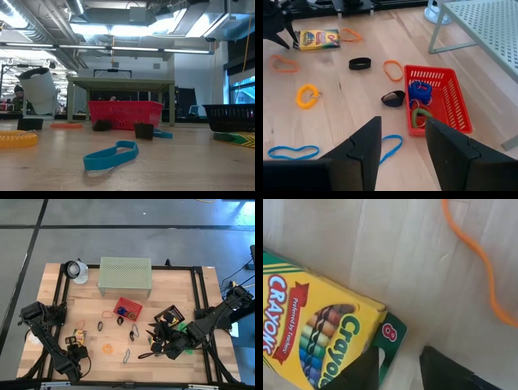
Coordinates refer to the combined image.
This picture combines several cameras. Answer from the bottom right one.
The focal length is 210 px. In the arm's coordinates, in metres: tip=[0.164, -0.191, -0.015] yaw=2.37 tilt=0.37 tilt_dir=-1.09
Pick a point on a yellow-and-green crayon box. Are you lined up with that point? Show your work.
Yellow-and-green crayon box: pixel (299, 330)
Going straight down, the gripper lands at: (399, 356)
Error right in the picture ≈ -0.048 m
Error up in the picture ≈ 0.013 m
Picture right, in the arm's axes = (cos(yaw), sin(yaw)) = (cos(2.37), sin(2.37)) = (-0.717, 0.697)
Picture up, in the arm's axes = (-sin(yaw), cos(yaw)) = (-0.697, -0.717)
Move = error right · picture right + error up · picture up = -0.048 · (-0.717, 0.697) + 0.013 · (-0.697, -0.717) = (0.025, -0.043) m
Target = tip + move = (0.164, -0.191) + (0.025, -0.043) = (0.189, -0.234) m
Length of the move = √(0.025² + (-0.043)²) = 0.050 m
Lined up (within 0.02 m)? 0.050 ≥ 0.02, so no
